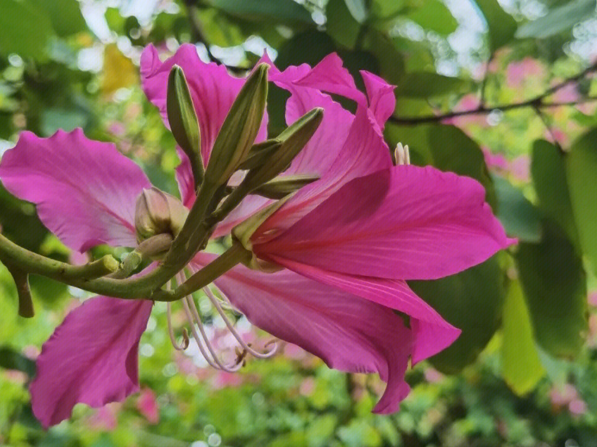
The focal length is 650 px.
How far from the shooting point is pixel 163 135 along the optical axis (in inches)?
42.0

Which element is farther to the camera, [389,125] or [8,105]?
[8,105]

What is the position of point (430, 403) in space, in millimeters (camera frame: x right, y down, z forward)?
(347, 475, 1712)

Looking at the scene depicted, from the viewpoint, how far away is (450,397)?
95.6 inches

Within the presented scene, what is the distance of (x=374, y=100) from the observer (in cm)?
25

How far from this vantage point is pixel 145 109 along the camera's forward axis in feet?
3.68

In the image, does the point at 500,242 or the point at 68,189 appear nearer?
the point at 500,242

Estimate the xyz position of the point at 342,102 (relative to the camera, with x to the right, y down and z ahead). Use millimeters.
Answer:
(26, -72, 387)

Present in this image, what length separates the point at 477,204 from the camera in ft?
0.79

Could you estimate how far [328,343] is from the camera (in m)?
0.28

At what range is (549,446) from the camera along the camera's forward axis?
2504 mm

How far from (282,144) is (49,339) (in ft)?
0.59

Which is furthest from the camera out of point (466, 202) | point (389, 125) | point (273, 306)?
point (389, 125)

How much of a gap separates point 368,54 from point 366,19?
0.05 metres

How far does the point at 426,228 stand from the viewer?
0.79ft

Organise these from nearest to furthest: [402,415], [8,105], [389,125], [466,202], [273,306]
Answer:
[466,202]
[273,306]
[389,125]
[8,105]
[402,415]

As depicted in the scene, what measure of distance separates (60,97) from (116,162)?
45 centimetres

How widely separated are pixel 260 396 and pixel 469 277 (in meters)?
1.65

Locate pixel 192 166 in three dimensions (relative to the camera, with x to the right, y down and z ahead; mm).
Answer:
(-37, -20, 229)

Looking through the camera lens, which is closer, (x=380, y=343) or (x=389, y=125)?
(x=380, y=343)

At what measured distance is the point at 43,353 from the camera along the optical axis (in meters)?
0.31

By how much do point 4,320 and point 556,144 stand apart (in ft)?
4.83

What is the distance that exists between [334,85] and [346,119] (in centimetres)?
3
